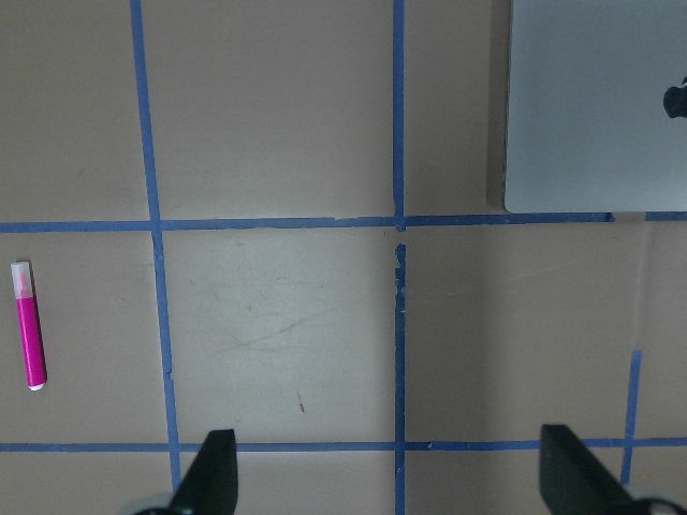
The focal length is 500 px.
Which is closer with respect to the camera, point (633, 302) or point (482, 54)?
point (482, 54)

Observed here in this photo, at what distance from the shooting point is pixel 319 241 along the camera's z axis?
0.492 m

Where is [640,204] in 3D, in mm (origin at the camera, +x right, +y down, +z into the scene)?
(272, -49, 473)

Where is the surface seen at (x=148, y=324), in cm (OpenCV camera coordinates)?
(-20.8, 7.0, 51.2)

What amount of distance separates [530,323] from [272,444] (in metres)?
0.299

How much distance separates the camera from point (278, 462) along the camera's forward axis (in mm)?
541

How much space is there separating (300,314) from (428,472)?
224 mm

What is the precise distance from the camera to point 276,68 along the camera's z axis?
45.6 centimetres

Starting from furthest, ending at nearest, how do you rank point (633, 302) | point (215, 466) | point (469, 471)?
point (469, 471) → point (633, 302) → point (215, 466)

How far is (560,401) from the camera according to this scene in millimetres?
524

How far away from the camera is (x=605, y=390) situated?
1.709 feet

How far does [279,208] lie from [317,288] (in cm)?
8.7

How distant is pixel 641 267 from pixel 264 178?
0.376 meters

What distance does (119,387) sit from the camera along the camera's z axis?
52.5cm

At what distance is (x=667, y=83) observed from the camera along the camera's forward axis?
0.445 m

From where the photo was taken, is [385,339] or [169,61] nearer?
[169,61]

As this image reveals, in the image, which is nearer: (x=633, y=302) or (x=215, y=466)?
(x=215, y=466)

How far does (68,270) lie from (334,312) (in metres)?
0.270

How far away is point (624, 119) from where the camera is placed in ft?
1.489

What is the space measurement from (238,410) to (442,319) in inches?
9.23

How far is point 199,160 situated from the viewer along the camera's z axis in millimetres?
476

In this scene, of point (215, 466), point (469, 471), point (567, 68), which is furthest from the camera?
point (469, 471)

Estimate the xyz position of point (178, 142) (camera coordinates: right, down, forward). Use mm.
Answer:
(-163, -107, 472)
